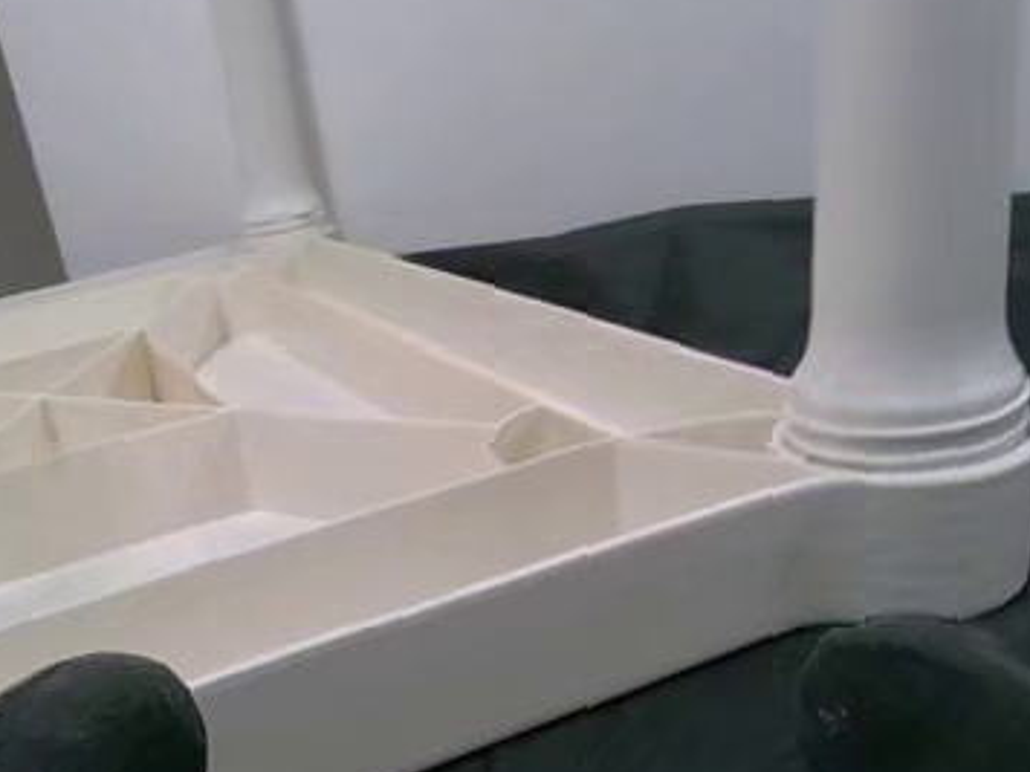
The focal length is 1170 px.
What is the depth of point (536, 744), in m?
0.219
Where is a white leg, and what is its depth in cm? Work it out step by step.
Location: (258, 117)
Edge pixels: (225, 64), (296, 52)
Size in the image = sqrt((296 - 225)**2 + (64 - 52)**2) = 72 px
Real size ~ 4.0 cm
Distance = focal length * real size / size in the image = 1170 * 4.0 / 72 = 65.0 cm
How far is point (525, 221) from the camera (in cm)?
65.0
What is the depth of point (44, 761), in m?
0.075
